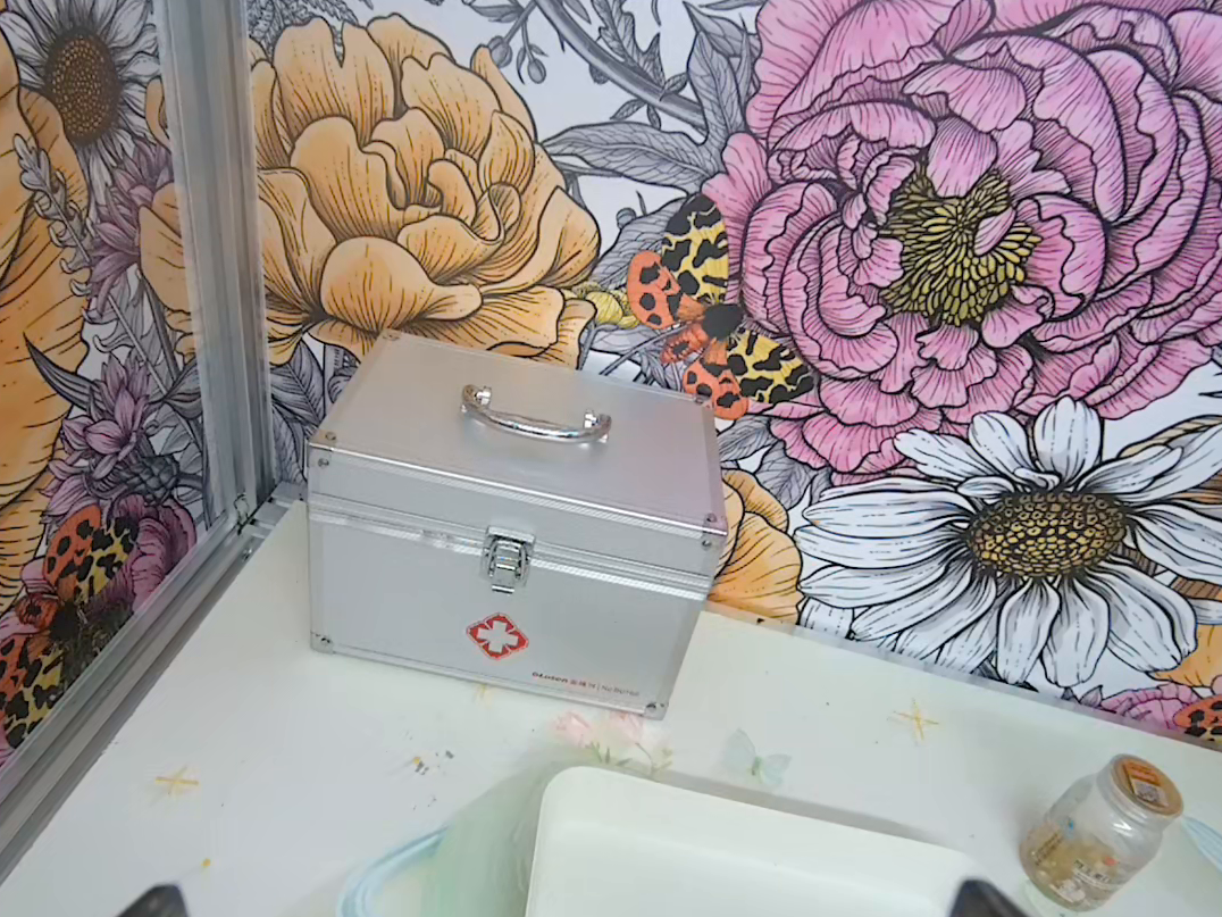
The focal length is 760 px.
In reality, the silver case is 249 millimeters wide.
